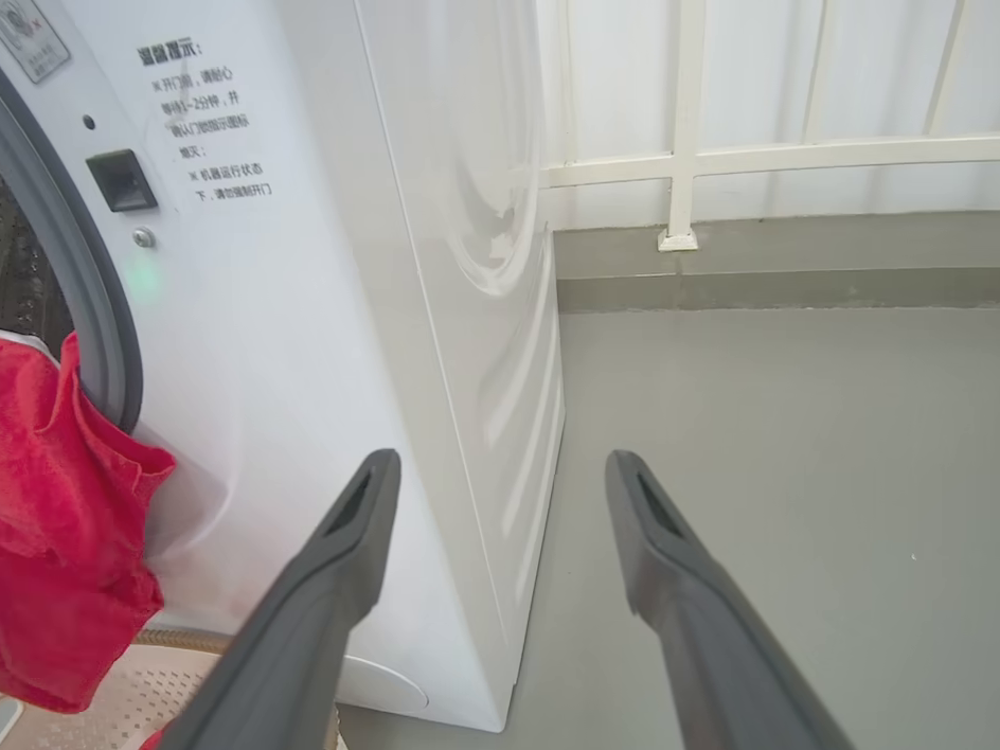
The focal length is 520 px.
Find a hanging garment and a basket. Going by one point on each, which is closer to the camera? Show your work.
Hanging garment: pixel (21, 478), depth ≈ 29.8 cm
Basket: pixel (127, 699), depth ≈ 46.8 cm
Comparison: 29.8 < 46.8
Closer to the camera: hanging garment
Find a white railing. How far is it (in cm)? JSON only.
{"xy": [688, 159], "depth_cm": 96.7}
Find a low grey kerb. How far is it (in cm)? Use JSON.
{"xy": [868, 277], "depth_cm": 90.4}
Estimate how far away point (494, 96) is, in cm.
35.8
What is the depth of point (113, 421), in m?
0.308
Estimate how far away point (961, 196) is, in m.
1.018
